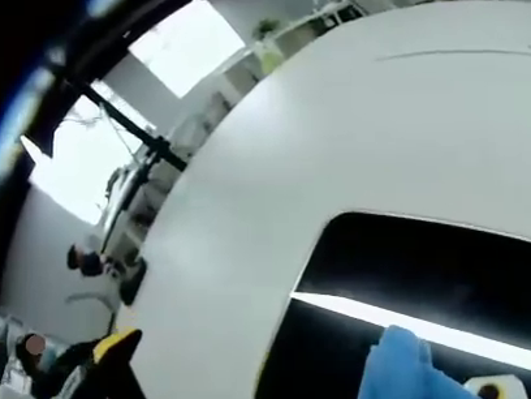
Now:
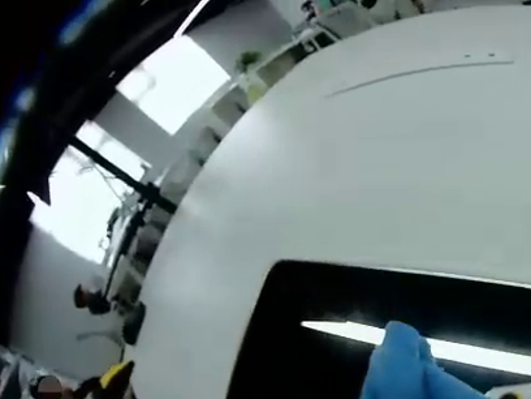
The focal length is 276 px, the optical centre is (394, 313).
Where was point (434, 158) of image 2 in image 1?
[510, 136]
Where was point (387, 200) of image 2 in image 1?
[465, 167]
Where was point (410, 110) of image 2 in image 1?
[475, 86]
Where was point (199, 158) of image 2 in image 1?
[206, 123]
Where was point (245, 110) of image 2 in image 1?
[259, 78]
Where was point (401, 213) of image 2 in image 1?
[483, 182]
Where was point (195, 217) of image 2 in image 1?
[210, 172]
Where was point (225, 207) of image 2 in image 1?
[251, 161]
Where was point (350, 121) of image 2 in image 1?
[406, 87]
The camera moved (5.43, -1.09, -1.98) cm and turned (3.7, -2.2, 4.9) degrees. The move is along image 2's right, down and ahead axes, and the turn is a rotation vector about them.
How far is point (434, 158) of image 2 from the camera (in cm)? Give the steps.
Same point in image 1: (510, 136)
Lens distortion: too large to triangulate
Depth ≈ 19.4 cm
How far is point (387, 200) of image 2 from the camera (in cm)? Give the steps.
Same point in image 1: (465, 167)
Lens distortion: too large to triangulate
Depth ≈ 19.6 cm
